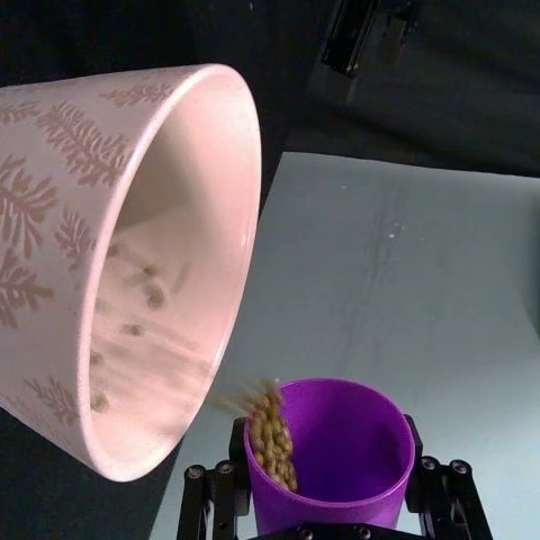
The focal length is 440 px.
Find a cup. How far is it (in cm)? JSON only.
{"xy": [96, 199], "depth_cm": 9.0}
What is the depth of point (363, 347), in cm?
77.7
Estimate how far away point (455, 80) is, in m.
0.807
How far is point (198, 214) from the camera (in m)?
0.203
